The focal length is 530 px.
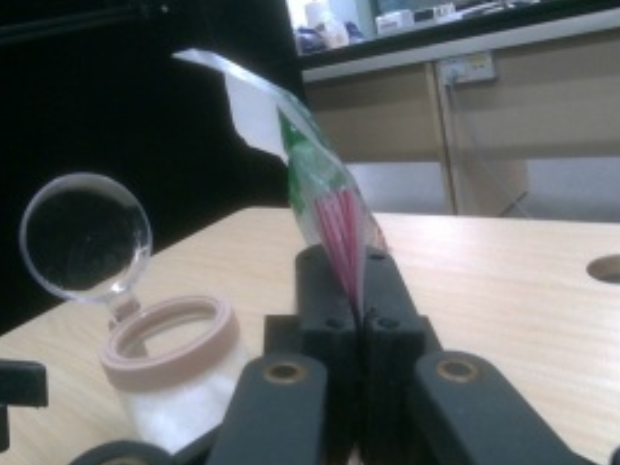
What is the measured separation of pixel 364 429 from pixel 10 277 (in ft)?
3.54

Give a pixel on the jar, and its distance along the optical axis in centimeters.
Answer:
(173,364), 26.4 centimeters

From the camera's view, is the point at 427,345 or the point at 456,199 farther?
the point at 456,199

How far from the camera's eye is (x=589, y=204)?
1997mm

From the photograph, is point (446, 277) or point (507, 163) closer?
point (446, 277)

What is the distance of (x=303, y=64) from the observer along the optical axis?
4.703 ft

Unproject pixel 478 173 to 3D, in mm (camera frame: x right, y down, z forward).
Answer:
(615, -216, 1961)

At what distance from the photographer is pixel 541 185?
2.28 metres

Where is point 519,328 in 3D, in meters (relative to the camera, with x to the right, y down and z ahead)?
(0.146, 0.067, 0.371)

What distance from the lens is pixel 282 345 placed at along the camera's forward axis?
86mm

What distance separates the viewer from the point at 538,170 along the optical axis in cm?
238.8

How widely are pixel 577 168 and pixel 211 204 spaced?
1.76 m

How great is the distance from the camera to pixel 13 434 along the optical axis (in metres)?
0.39

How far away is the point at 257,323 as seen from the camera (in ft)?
1.54

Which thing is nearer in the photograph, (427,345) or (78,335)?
(427,345)

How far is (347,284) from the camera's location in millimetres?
94

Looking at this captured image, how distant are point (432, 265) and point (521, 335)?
0.14 meters

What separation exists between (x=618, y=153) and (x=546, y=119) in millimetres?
219
